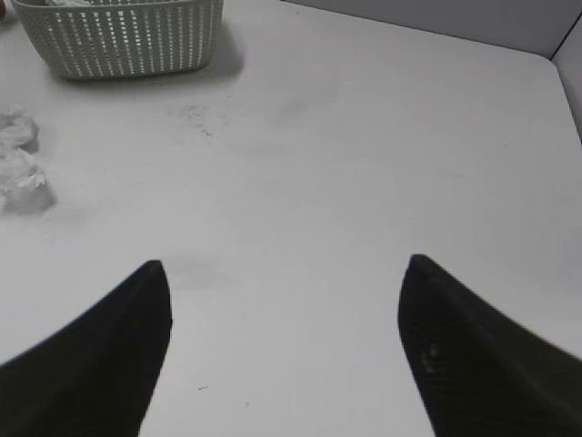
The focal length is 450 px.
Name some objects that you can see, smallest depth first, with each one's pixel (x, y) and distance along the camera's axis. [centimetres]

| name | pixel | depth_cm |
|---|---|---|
| crumpled white tissue | [21, 178] | 37.0 |
| gray plastic basket | [105, 38] | 44.0 |

